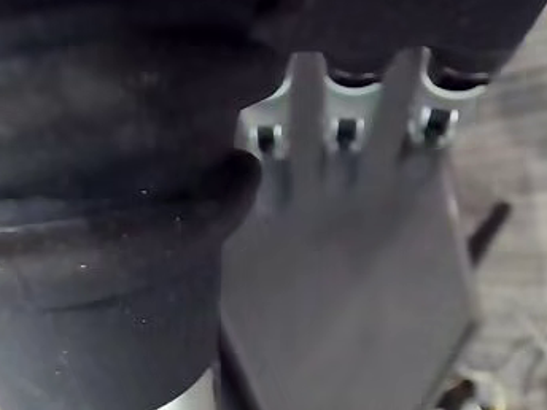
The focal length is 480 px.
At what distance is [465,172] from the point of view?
723mm

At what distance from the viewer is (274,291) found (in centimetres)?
32.6

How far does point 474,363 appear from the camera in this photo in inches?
34.08

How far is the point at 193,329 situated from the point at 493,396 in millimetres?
961

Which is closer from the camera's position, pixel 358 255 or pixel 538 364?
pixel 358 255

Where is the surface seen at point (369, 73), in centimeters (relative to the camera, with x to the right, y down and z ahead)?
(2.3, -3.1, 11.3)

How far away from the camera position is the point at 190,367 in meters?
0.072

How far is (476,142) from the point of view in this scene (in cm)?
68.9

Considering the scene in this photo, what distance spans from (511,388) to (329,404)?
646 mm

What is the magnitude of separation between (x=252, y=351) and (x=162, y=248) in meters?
0.265

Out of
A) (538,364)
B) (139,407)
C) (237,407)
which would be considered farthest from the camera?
(538,364)

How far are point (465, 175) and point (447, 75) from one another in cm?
66.5

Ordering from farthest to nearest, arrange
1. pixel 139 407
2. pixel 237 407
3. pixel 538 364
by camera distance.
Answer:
pixel 538 364
pixel 237 407
pixel 139 407

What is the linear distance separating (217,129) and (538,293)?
0.803 m

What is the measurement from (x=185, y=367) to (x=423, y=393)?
45.0cm

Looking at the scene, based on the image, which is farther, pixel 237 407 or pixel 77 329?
pixel 237 407

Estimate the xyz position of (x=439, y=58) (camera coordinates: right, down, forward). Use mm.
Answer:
(37, -32, 105)

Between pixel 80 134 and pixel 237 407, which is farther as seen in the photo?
pixel 237 407

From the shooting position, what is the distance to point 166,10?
5.4 cm

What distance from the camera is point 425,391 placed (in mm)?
459

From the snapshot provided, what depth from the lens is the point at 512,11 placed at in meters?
0.086

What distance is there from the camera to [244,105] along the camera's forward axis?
2.73 inches

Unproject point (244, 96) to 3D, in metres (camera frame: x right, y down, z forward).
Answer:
(-0.004, -0.015, 0.067)
